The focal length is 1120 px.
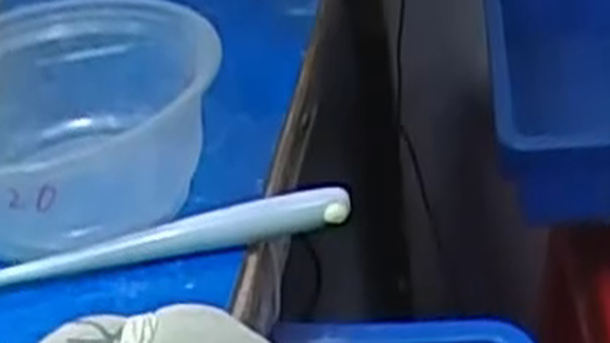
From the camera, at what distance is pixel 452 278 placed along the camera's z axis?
138.7cm

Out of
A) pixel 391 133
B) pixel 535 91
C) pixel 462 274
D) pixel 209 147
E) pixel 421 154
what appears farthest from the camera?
pixel 462 274

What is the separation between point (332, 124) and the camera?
944 mm

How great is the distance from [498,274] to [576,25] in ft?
2.072

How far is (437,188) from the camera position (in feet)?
3.894

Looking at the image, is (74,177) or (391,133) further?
(391,133)

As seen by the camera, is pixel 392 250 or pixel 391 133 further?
pixel 392 250

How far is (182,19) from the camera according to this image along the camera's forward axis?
468mm

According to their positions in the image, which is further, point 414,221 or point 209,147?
point 414,221

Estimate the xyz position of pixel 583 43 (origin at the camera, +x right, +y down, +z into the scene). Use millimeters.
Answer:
(213, -98, 850)

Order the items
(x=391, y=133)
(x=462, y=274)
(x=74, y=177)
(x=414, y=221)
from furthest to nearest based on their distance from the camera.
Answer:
1. (x=462, y=274)
2. (x=414, y=221)
3. (x=391, y=133)
4. (x=74, y=177)

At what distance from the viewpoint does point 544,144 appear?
2.221 feet

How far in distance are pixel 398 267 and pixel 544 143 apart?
0.633 metres

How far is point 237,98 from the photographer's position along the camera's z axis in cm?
52.3

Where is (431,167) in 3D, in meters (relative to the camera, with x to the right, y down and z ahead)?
(0.130, -0.004, 1.138)

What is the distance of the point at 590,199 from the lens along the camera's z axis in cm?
69.8

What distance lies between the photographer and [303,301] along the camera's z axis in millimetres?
1314

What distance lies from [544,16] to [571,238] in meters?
0.167

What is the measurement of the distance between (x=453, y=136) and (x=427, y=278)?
0.296 metres

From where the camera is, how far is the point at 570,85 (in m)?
0.840

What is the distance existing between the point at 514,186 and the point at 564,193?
0.056m

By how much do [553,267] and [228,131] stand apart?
1.387 feet

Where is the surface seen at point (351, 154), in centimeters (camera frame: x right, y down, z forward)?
(4.3, -1.5, 103.7)
